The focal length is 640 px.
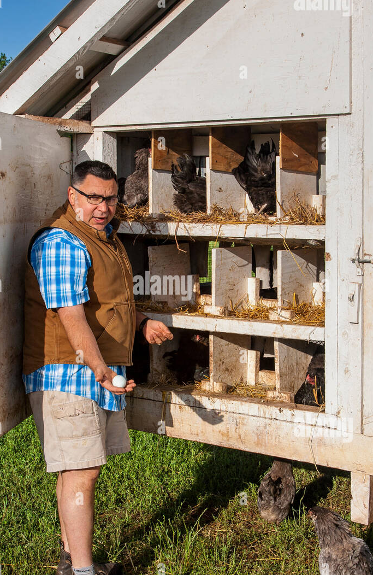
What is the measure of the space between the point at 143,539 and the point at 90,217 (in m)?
2.09

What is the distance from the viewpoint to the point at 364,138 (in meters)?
3.09

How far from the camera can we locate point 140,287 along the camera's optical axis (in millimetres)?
4358

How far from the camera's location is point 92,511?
3.21m

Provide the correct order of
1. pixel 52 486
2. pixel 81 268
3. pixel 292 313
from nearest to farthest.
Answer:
pixel 81 268 < pixel 292 313 < pixel 52 486

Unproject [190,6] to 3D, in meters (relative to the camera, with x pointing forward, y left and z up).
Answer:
(3.51, -0.02, 1.50)

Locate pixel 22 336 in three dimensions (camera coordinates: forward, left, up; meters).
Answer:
(3.51, 0.90, -0.27)

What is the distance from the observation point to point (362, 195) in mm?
3124

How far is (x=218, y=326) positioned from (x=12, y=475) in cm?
232

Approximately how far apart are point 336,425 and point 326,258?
85 cm

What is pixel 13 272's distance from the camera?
11.1 ft

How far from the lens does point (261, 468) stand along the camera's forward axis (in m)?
5.26

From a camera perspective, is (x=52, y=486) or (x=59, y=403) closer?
(x=59, y=403)

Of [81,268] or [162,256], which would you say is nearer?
[81,268]

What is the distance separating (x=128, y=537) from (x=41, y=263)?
1.99 m

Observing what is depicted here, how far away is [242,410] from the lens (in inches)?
142

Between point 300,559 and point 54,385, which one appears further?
point 300,559

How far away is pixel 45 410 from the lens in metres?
3.24

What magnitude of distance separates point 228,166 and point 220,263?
0.64 metres

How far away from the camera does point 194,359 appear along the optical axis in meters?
4.41

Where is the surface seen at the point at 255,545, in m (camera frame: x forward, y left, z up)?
(4.02, -0.43, -1.62)

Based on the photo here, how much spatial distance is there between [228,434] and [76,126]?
6.59 ft

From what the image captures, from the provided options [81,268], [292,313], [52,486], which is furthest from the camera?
[52,486]
